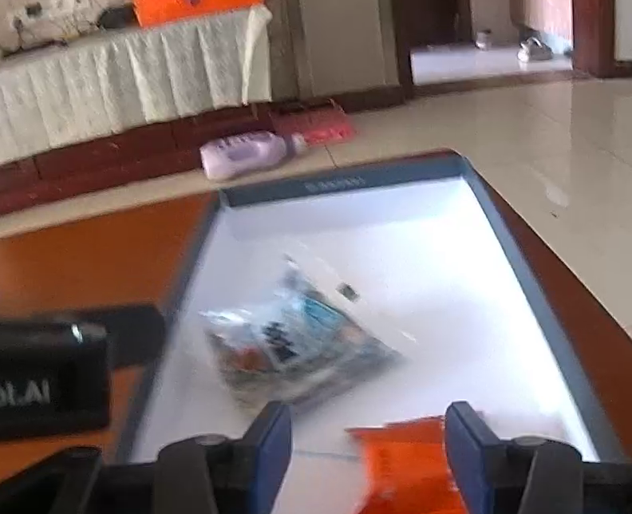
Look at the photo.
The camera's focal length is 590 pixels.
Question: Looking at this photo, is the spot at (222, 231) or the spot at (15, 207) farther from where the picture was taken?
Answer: The spot at (15, 207)

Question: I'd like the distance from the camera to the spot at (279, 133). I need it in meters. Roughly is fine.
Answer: 2.0m

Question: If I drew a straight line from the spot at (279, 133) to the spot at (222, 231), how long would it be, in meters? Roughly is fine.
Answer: 1.7m

